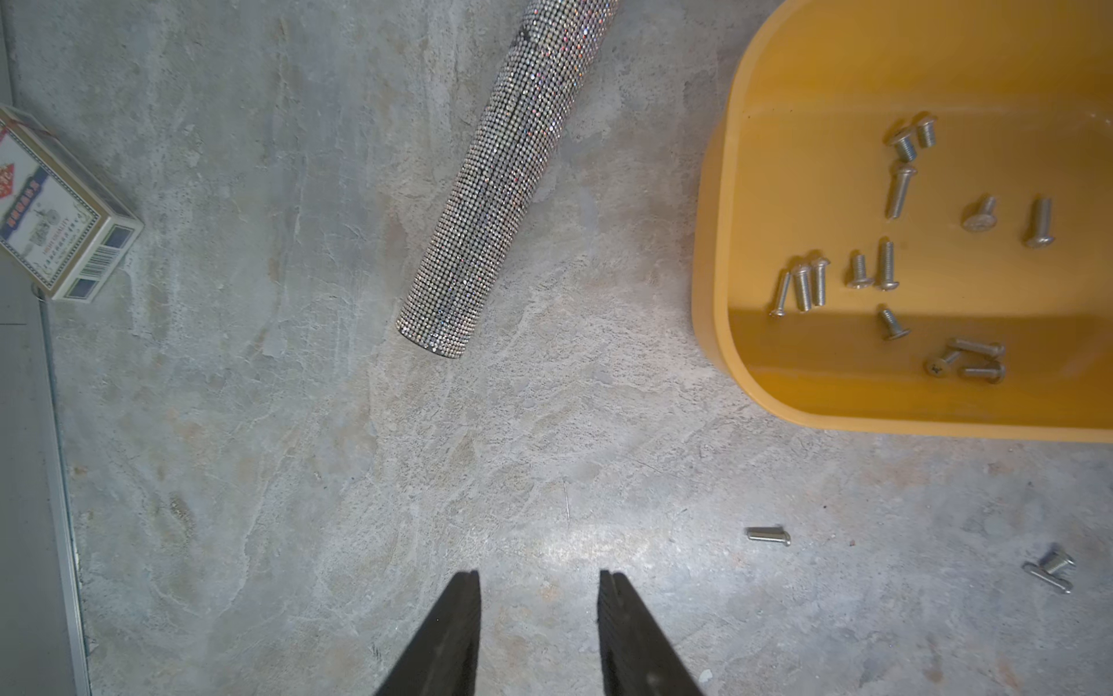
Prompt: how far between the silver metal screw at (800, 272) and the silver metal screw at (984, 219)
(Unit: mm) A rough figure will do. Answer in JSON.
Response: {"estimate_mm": 94}

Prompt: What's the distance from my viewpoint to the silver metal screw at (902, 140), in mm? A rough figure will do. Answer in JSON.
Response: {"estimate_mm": 199}

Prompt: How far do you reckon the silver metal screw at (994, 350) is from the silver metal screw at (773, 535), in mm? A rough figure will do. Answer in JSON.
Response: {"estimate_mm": 147}

